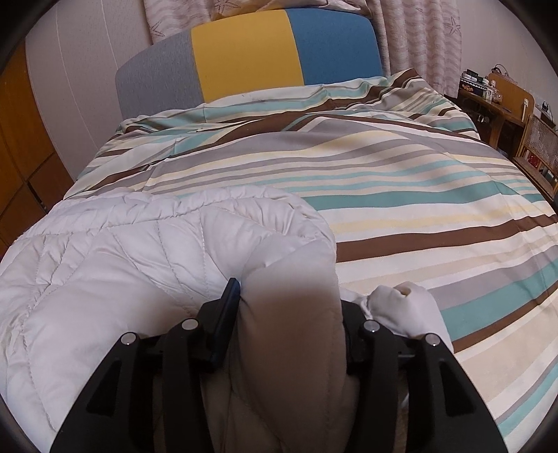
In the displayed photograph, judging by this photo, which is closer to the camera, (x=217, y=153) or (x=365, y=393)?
(x=365, y=393)

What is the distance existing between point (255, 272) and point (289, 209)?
2.07 inches

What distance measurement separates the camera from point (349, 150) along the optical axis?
22.0cm

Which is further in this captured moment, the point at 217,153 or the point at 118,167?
the point at 118,167

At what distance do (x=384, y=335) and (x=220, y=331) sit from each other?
0.211 feet

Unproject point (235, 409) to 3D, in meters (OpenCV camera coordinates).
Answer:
(-0.018, 0.071, 0.064)

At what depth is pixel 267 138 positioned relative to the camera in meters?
0.262

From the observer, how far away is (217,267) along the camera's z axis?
0.129 meters

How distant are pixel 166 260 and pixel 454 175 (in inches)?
10.97

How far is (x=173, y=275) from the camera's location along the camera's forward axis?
127 mm

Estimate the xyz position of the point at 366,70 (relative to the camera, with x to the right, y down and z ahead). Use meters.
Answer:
(0.364, -0.680, 0.644)

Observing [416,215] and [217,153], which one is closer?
[416,215]

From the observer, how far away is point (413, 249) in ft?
0.460

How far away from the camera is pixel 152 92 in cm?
59.9

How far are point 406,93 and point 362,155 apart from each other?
0.599 m

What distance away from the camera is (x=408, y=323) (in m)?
0.080

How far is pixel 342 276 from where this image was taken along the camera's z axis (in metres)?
0.139

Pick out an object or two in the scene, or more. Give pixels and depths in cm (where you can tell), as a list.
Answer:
- curtain (418, 31)
- striped bed cover (400, 194): 17.9 cm
- big white puffy coat (115, 264)
